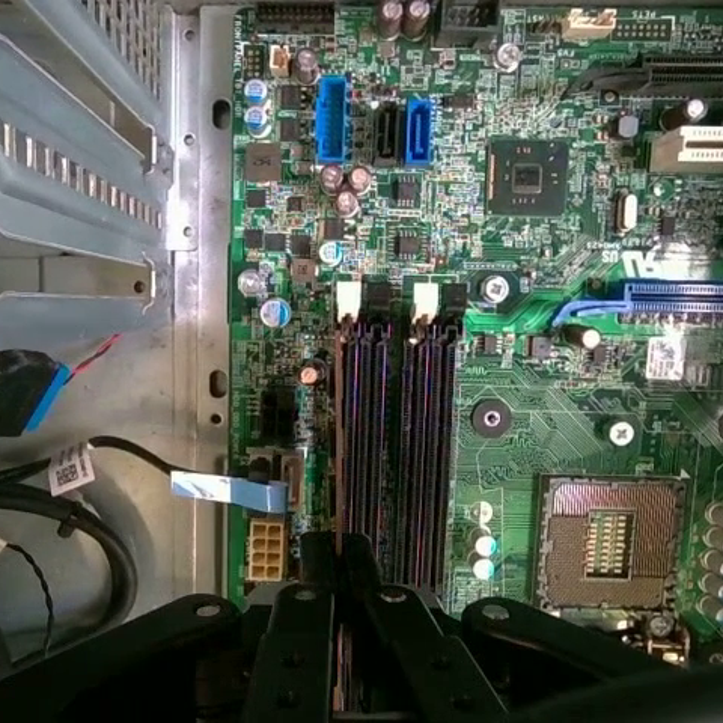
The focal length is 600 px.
Estimate the square metal CPU socket at (609, 527)'s real width, not how big it looks in the image. I need it in centimeters. No need to be exact. Just the number.
4
Give the depth of the square metal CPU socket at (609, 527) relative to the camera. I need it in centimeters. No need to be exact. Just the number.
19
